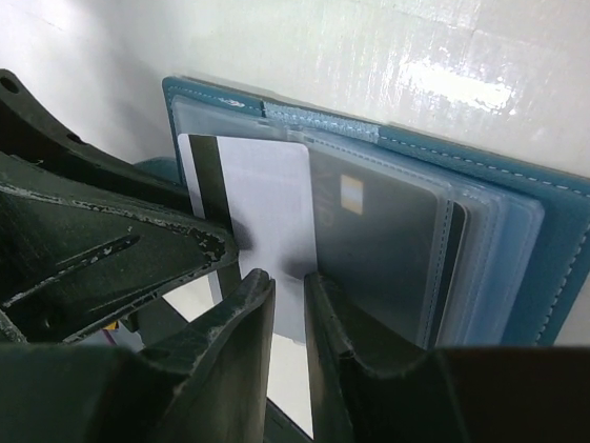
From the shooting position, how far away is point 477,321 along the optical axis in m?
0.11

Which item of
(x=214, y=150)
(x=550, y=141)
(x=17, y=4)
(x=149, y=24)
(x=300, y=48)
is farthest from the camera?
(x=17, y=4)

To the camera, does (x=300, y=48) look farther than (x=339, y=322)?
Yes

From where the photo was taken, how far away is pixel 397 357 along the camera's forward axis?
69mm

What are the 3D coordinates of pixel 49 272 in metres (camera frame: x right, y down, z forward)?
(-0.088, 0.018, 0.148)

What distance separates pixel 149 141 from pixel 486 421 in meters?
0.21

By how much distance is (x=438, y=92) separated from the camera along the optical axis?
0.330 feet

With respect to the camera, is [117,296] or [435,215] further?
[117,296]

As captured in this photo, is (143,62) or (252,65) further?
(143,62)

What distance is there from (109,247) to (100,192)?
2.1 cm

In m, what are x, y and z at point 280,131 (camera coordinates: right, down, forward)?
(-0.005, -0.029, 0.134)

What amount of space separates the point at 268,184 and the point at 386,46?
58 millimetres

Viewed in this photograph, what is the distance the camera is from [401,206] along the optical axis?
0.364ft

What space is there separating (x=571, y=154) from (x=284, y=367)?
16.9 cm

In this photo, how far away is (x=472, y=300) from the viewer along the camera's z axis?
0.360 feet

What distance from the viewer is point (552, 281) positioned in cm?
9.8

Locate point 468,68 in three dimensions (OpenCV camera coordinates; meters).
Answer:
(0.040, -0.035, 0.094)

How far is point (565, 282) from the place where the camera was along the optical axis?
3.79 inches

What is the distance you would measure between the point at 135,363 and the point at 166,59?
16.4cm

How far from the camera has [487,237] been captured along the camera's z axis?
9.9 cm

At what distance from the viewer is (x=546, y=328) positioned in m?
0.10

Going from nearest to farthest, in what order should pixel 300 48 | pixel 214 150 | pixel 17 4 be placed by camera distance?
pixel 300 48
pixel 214 150
pixel 17 4

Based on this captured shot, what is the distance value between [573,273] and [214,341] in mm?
82
